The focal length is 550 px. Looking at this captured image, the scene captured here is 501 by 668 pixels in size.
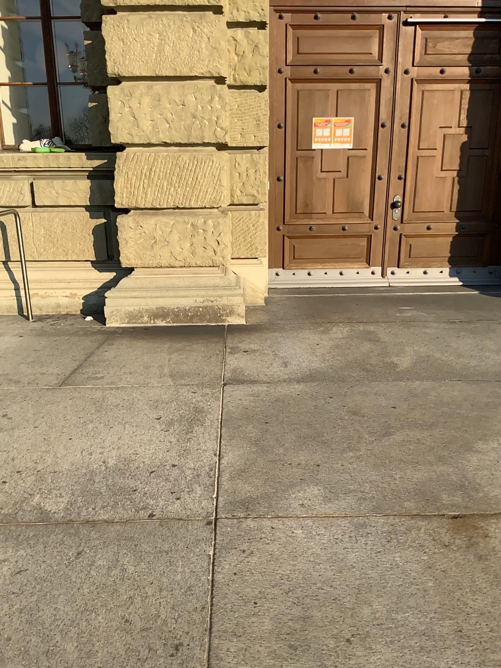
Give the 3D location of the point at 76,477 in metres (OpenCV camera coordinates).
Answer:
(-0.77, 0.67, 2.46)

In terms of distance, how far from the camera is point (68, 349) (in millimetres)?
4141

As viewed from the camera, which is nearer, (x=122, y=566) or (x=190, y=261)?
(x=122, y=566)

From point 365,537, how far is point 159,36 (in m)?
3.98

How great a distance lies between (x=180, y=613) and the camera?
1.72 m

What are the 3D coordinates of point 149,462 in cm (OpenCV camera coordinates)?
(-47, 63, 259)

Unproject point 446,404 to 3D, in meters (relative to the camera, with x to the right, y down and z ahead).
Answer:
(1.12, 0.44, 3.15)

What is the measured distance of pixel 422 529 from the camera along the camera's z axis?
2.09 m

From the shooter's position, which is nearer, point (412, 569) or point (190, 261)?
point (412, 569)

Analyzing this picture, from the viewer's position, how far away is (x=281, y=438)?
9.22 ft

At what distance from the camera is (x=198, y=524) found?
2.14 meters

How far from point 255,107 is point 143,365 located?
99.6 inches

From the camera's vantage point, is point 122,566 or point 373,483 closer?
point 122,566

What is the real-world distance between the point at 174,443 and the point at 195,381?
0.81 m

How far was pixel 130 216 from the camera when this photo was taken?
15.6ft

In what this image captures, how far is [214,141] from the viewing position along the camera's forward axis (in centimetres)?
453

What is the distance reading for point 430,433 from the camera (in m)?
2.83

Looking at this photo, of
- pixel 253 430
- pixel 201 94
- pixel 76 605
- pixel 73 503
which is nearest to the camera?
pixel 76 605

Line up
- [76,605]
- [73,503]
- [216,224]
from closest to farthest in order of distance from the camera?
[76,605]
[73,503]
[216,224]

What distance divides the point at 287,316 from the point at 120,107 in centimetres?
221

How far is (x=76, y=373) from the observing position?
3.67m

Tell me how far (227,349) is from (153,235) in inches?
53.2

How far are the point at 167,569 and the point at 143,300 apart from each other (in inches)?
121
